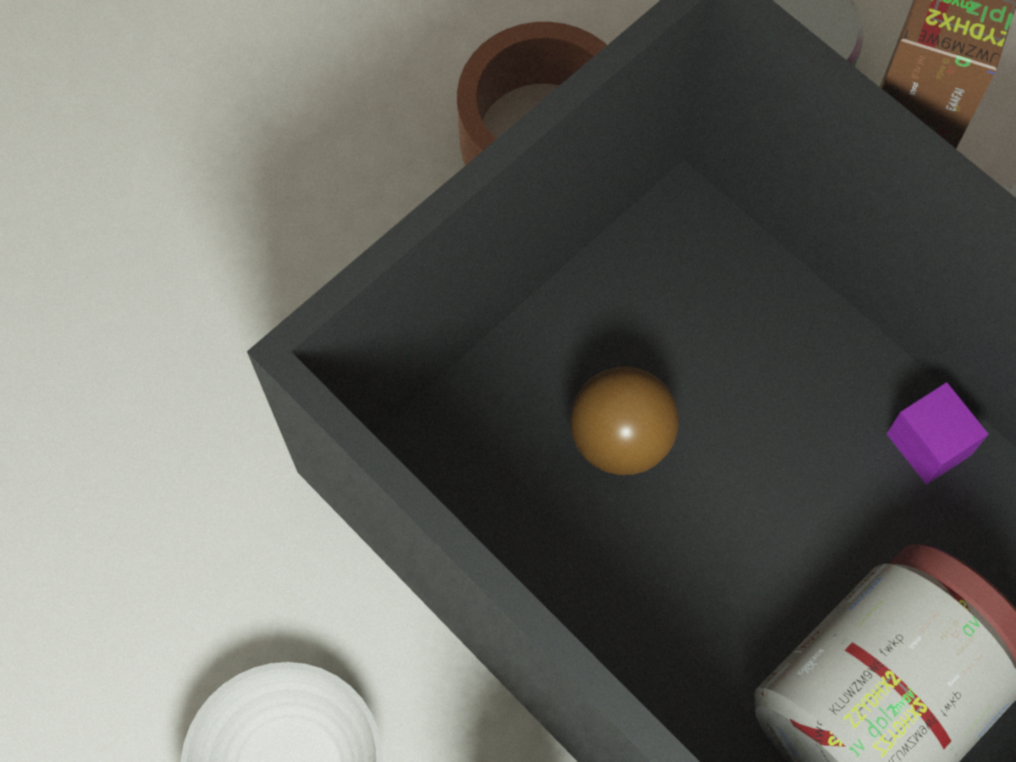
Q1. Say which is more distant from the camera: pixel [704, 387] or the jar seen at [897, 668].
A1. Pixel [704, 387].

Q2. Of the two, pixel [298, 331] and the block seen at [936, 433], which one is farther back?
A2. The block seen at [936, 433].

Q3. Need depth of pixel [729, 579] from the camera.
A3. 0.828 metres.

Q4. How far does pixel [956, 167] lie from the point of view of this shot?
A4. 0.727 metres.

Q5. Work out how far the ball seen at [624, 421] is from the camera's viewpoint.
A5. 0.803 metres.

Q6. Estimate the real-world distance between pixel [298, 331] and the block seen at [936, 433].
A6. 0.340 metres.

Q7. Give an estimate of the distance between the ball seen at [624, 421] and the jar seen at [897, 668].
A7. 0.181 metres.

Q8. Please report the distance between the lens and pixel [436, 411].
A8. 0.864 metres.

